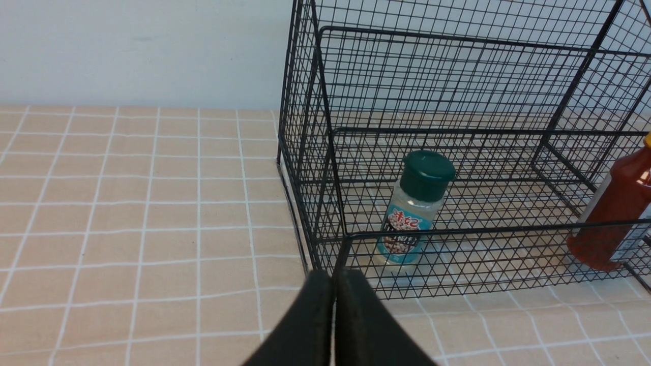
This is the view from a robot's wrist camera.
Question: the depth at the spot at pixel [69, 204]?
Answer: 17.1 in

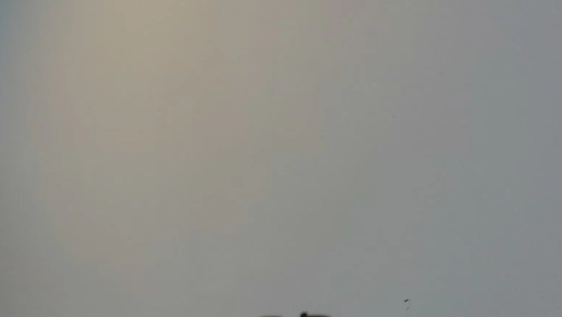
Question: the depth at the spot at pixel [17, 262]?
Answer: 13.4 in

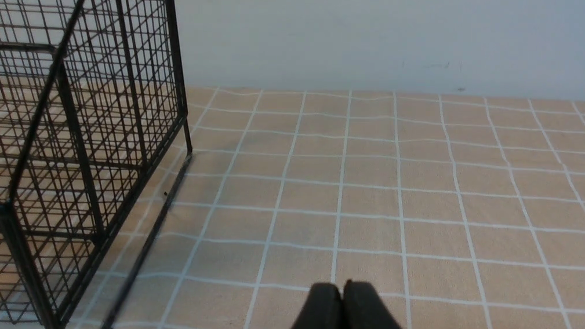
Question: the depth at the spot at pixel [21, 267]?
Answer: 9.6 in

